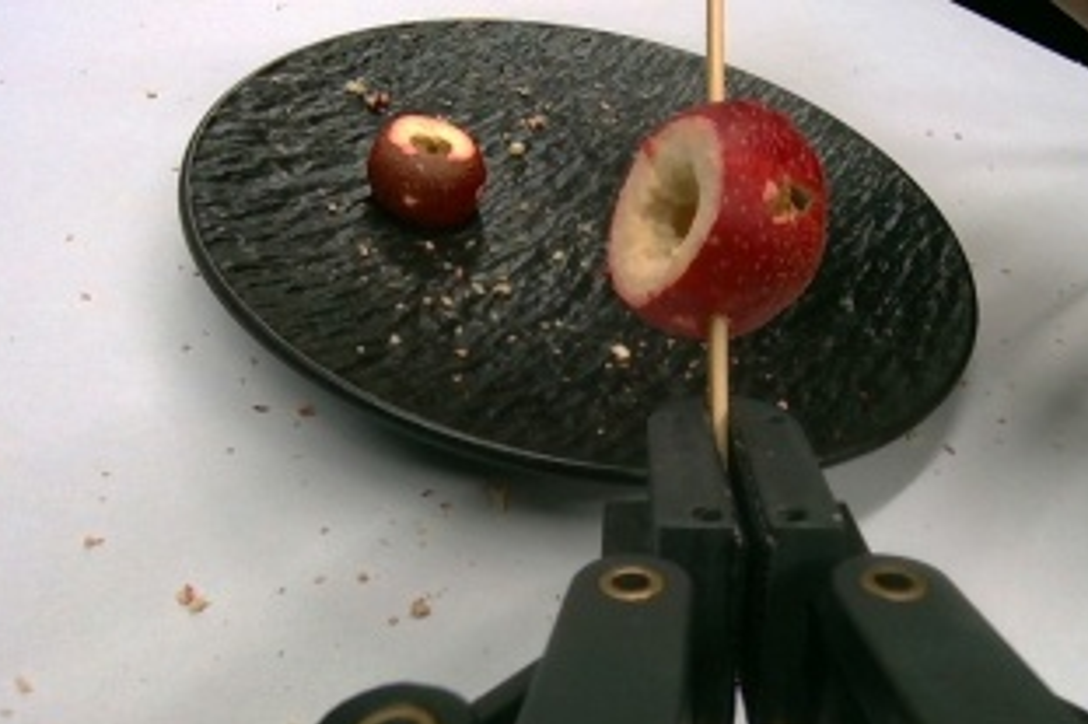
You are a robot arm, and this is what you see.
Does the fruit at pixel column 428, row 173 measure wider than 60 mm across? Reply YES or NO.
NO
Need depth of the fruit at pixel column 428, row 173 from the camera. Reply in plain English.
I'd estimate 189 mm.
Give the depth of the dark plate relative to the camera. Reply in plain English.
Its depth is about 173 mm.
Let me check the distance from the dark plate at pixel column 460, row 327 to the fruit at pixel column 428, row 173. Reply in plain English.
Looks like 46 mm.
